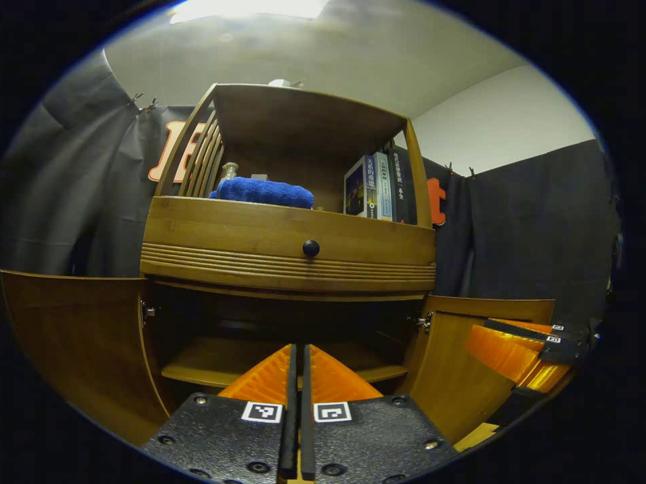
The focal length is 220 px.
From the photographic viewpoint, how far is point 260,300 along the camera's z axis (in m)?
0.604

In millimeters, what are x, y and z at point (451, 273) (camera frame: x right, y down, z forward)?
(715, 193, 1025)

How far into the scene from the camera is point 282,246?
0.309 m

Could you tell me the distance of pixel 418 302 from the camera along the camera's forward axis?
403 mm

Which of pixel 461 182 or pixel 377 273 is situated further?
pixel 461 182

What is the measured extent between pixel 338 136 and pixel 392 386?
2.722 feet

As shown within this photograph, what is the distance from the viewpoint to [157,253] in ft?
0.818

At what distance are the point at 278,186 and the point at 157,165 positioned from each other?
1.913ft

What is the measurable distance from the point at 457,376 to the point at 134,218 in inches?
37.43

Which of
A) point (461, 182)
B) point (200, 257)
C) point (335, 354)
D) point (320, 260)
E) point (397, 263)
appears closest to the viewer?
point (200, 257)

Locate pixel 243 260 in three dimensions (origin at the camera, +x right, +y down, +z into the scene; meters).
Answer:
(-0.112, 0.030, 0.288)

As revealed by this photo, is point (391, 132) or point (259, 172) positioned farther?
point (259, 172)

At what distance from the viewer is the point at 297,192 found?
1.197 feet

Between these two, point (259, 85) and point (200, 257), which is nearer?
point (200, 257)

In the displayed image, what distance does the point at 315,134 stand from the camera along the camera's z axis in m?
0.612

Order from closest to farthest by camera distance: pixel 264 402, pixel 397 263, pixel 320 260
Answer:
pixel 264 402 → pixel 320 260 → pixel 397 263

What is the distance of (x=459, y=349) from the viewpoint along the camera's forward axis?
10.51 inches

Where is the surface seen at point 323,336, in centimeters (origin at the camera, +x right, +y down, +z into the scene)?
(0.6, 34.2, 62.8)

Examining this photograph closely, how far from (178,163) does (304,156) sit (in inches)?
18.85

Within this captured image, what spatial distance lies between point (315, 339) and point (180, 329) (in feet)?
1.305

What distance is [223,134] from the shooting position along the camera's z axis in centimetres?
59.1

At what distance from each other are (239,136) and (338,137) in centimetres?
33.3

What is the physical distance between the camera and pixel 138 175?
1.697 ft
